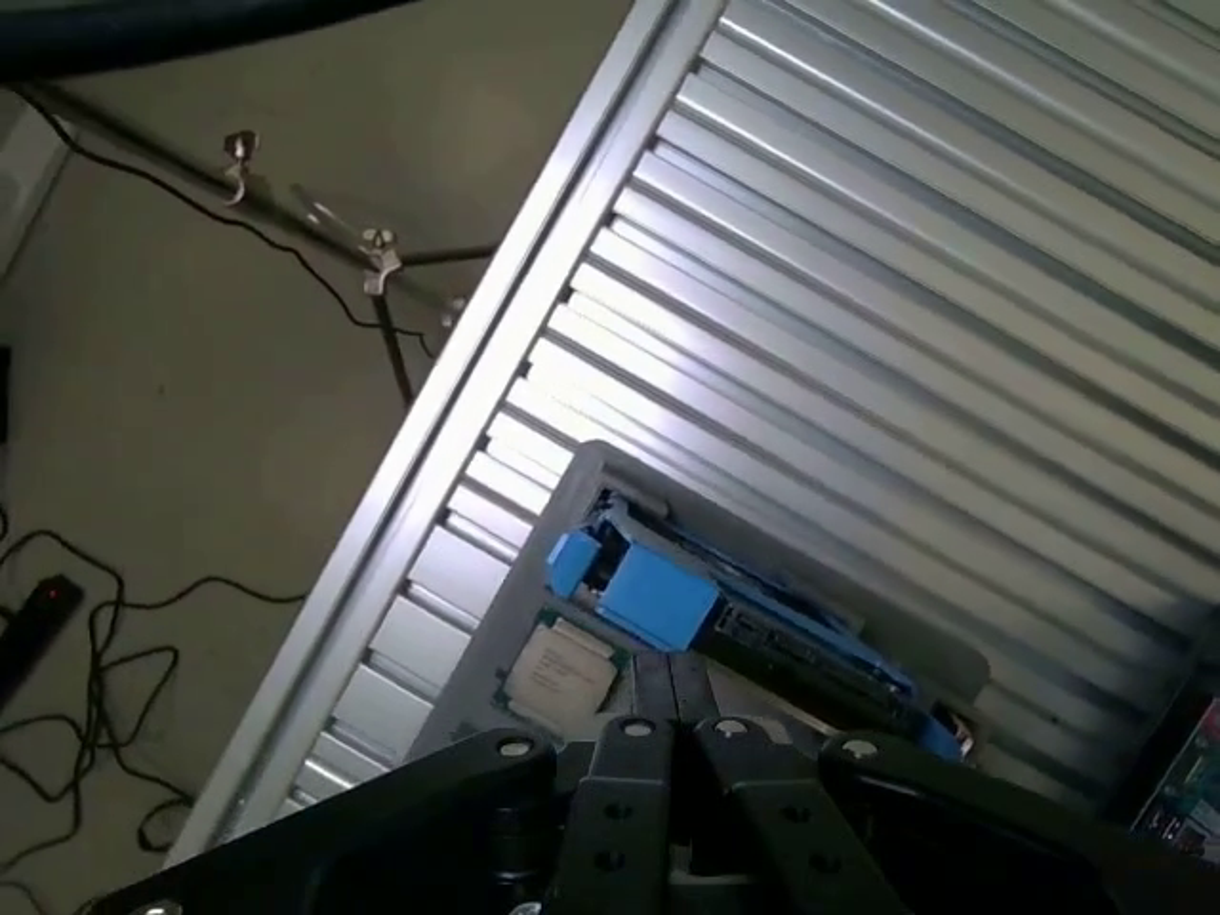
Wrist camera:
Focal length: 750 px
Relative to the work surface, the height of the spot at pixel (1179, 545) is 0 millimeters.
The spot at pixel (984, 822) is 263 millimeters above the work surface.
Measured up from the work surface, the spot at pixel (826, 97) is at 0 millimeters.
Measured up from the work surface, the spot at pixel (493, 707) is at 16 millimeters.
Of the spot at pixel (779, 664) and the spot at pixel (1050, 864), the spot at pixel (1050, 864) is higher.
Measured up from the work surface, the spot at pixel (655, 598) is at 162 millimeters.
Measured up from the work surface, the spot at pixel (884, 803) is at 255 millimeters.
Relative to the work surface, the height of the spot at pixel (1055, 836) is 267 millimeters.
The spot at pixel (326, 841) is 272 millimeters above the work surface.
